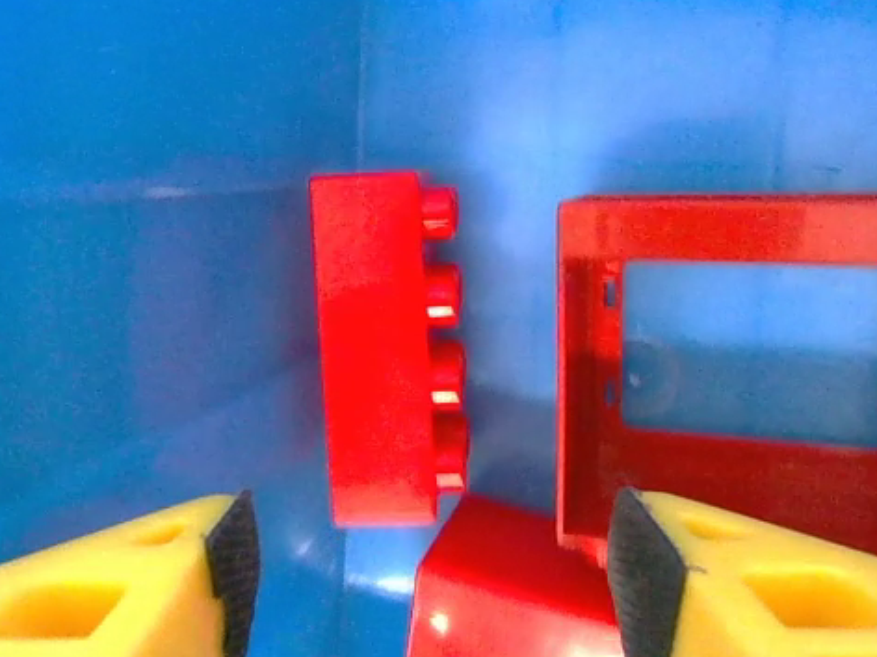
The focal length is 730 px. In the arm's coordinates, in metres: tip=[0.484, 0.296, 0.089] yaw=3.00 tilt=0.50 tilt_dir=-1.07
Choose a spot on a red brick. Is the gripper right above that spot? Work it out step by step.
Red brick: pixel (504, 617)
Where the gripper would land: (525, 405)
Error right in the image ≈ 0.002 m
Error up in the image ≈ -0.029 m
Image right, in the arm's axes = (cos(yaw), sin(yaw)) = (cos(3.00), sin(3.00)) = (-0.990, 0.141)
Image up, in the arm's axes = (-sin(yaw), cos(yaw)) = (-0.141, -0.990)
Move = error right × image right + error up × image up = 0.002 × (-0.990, 0.141) + (-0.029) × (-0.141, -0.990) = (0.002, 0.029) m
Target = tip + move = (0.484, 0.296) + (0.002, 0.029) = (0.486, 0.325) m
Length of the move = √(0.002² + 0.029²) = 0.029 m
Lined up (within 0.02 m)? 0.029 ≥ 0.02, so no
